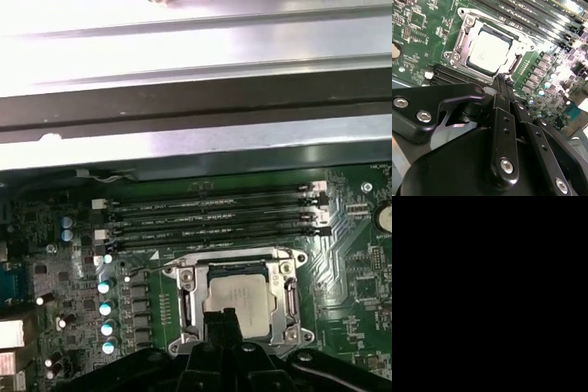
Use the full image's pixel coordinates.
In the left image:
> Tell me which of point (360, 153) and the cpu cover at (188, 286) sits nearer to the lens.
Point (360, 153), I think.
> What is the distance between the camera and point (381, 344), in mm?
About 225mm from the camera.
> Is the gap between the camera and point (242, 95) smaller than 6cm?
No
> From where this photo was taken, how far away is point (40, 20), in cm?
26cm.
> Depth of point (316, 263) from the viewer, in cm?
23cm.
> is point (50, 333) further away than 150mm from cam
Yes
